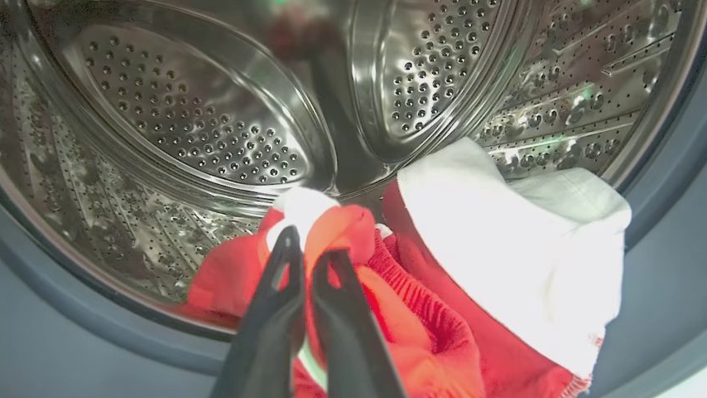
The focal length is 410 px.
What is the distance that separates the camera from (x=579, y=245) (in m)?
0.19

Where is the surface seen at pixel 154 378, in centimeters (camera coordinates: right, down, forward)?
(-9.6, 8.7, 18.3)

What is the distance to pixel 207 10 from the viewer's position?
1.245 ft

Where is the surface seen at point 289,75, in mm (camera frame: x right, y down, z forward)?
(-67, -128, 418)

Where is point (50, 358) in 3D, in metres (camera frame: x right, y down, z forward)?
(-0.123, 0.065, 0.149)

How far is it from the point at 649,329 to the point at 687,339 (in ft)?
0.04

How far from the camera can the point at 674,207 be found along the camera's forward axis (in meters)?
0.18

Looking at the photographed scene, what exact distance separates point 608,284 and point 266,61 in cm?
35.3

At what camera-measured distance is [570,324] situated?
0.594 feet

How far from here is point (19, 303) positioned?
148mm

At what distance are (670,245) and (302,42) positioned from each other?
1.121 ft

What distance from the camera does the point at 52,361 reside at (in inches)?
5.86

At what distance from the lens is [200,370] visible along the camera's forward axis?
7.84 inches

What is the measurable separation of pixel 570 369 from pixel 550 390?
13mm

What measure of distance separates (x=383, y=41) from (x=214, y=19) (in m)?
0.17

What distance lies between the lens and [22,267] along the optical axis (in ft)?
0.52

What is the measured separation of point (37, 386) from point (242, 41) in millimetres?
351

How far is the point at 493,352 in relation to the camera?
188mm
